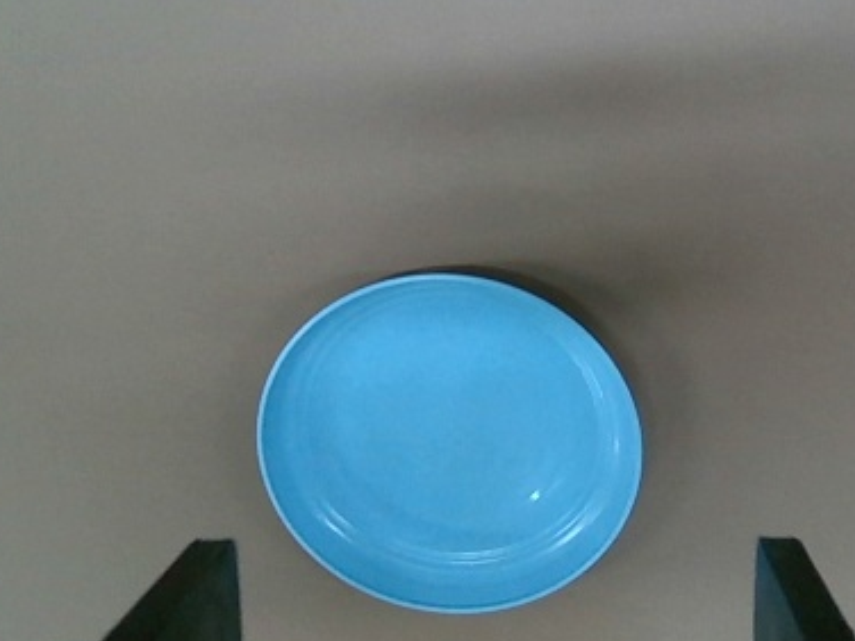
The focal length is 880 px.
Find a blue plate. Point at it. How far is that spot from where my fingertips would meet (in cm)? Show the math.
Where the fingertips would meet: at (499, 559), depth ≈ 16.4 cm
Blue plate: at (449, 426), depth ≈ 46.8 cm
Ahead = object depth - fingertip depth = 46.8 - 16.4 = 30.4 cm
Right of the fingertips ≈ -4.6 cm
Down from the fingertips ≈ 4.4 cm
Total distance = √(ahead² + right² + down²) = √(30.4² + (-4.6)² + 4.4²) = 31.1 cm
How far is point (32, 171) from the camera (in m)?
0.437
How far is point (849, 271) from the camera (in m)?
0.443
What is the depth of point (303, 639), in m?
0.519
